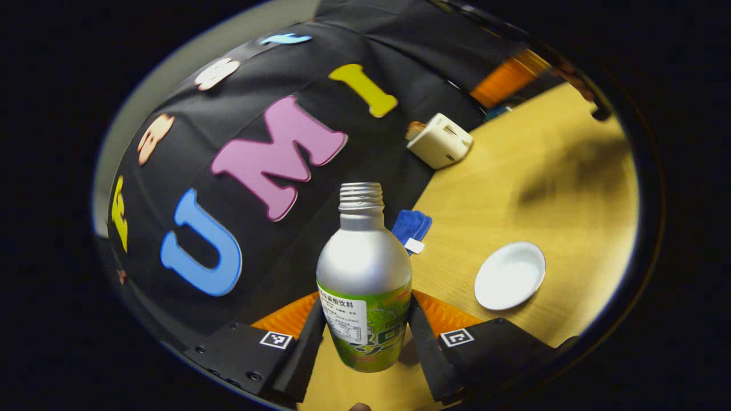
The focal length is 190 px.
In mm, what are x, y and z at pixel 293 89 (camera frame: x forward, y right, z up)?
(477, -256, 483)

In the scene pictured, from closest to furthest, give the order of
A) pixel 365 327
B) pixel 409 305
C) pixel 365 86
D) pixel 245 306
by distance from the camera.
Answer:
1. pixel 365 327
2. pixel 409 305
3. pixel 245 306
4. pixel 365 86

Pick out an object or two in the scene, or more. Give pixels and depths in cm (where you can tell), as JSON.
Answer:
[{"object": "water bottle", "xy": [365, 274]}, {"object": "wooden table", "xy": [490, 188], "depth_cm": 33.4}]

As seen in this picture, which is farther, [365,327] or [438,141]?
[438,141]

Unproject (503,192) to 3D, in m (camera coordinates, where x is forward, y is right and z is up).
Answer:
(0.287, 0.279, 0.035)

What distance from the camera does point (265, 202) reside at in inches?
18.14

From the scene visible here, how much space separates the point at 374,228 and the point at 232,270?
0.546 meters

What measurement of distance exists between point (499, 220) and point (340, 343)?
0.316 metres

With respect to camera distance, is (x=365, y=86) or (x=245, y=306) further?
(x=365, y=86)

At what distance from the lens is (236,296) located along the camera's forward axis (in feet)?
1.361

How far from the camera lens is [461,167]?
1.708ft

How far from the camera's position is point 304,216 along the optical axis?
0.497 metres

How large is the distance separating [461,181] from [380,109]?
398 millimetres

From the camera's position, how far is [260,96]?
44.7cm

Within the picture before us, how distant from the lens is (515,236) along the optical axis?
0.664ft

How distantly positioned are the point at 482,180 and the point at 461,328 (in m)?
0.427

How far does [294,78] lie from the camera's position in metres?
0.470

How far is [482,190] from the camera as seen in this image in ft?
1.188
